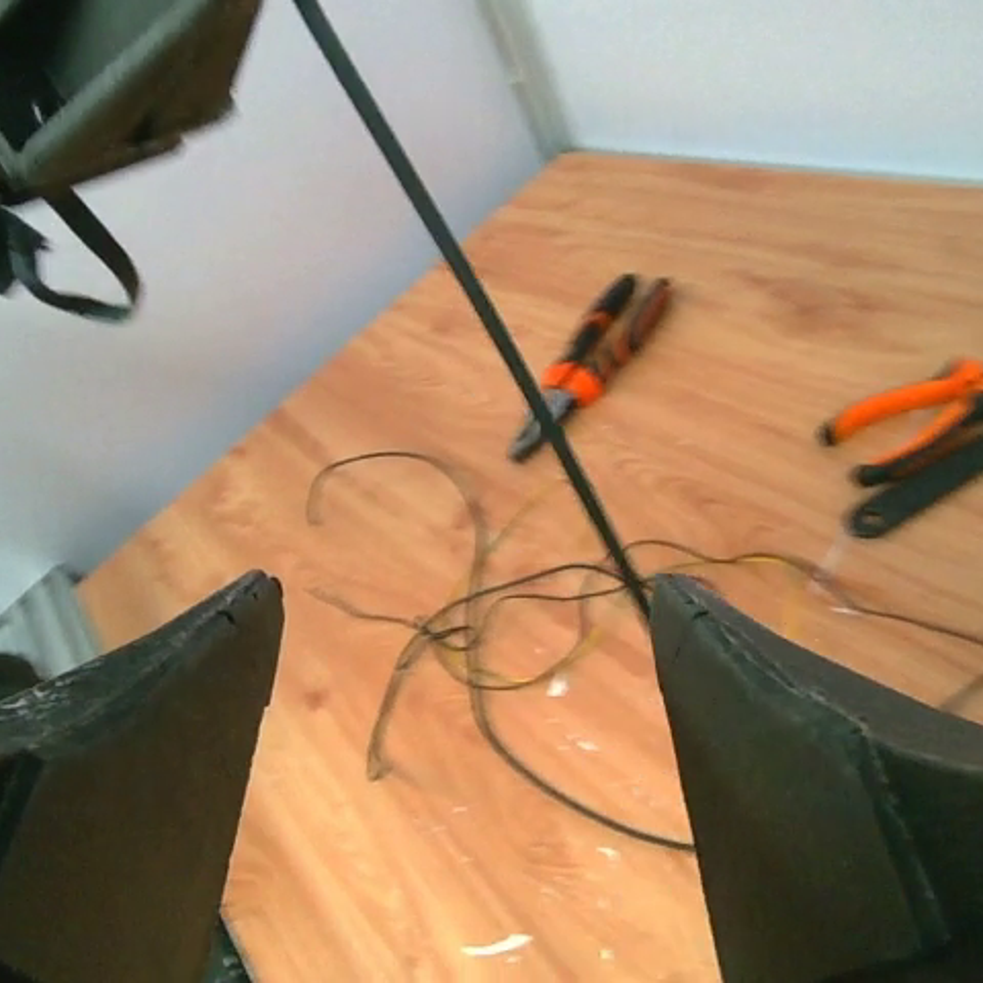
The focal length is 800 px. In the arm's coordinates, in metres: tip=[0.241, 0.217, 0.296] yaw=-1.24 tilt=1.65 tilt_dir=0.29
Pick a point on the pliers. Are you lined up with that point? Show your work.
Pliers: at (977, 390)
Going straight down, the gripper lands at: (740, 975)
Gap right in the picture: about 0.199 m
Gap up in the picture: about 0.256 m
Picture right, in the arm's axes = (cos(yaw), sin(yaw)) = (cos(-1.24), sin(-1.24)) = (0.325, -0.946)
Picture up, in the arm's axes = (-sin(yaw), cos(yaw)) = (0.946, 0.325)
Move = gap right * picture right + gap up * picture up = 0.199 * (0.325, -0.946) + 0.256 * (0.946, 0.325) = (0.307, -0.105) m
Goal = tip + move = (0.241, 0.217) + (0.307, -0.105) = (0.548, 0.112) m
Length of the move = sqrt(0.307^2 + (-0.105)^2) = 0.324 m
Lined up (within 0.02 m)? 0.324 >= 0.02, so no
